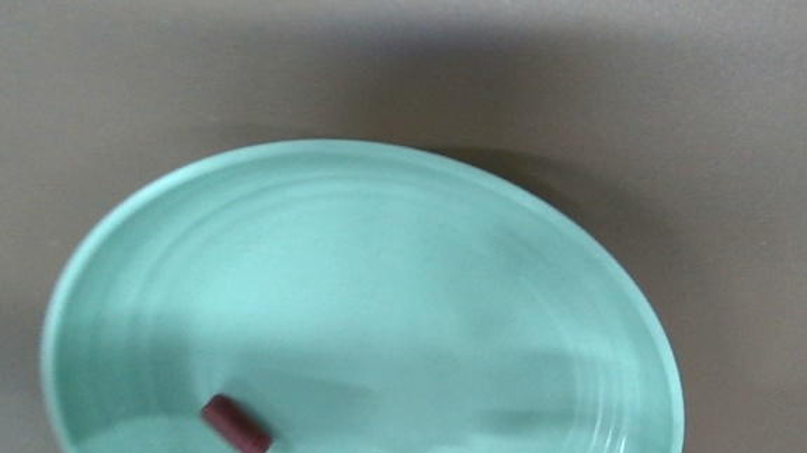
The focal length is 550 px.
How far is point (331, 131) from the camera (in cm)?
15.3
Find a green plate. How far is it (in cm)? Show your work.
Position in the image: (365, 281)
Edge pixels: (41, 351), (666, 341)
Apparent size = √((666 − 41)² + (351 − 341)²) = 625 px
Actual size ≈ 18.0 cm
Depth = focal length × actual size / apparent size = 550 × 18.0 / 625 = 15.8 cm
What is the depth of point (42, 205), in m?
0.167
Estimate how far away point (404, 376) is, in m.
0.186
